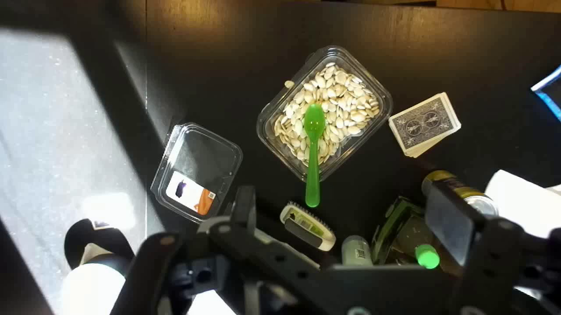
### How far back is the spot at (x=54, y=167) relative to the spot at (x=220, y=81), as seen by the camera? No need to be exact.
About 91 millimetres.

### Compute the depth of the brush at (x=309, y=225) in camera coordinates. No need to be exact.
About 552 millimetres.

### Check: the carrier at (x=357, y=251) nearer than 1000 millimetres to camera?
Yes.

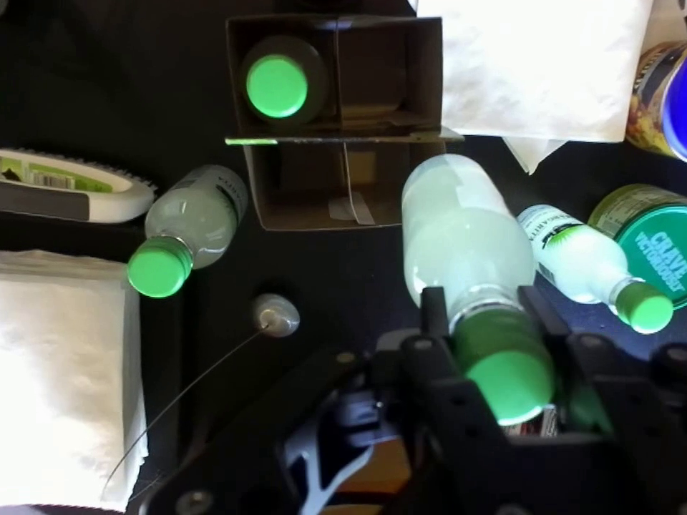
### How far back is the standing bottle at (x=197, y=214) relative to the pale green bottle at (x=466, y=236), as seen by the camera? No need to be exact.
About 132 millimetres.

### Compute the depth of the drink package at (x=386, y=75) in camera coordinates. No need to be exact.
About 381 millimetres.

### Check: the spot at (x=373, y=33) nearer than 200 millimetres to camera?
No.

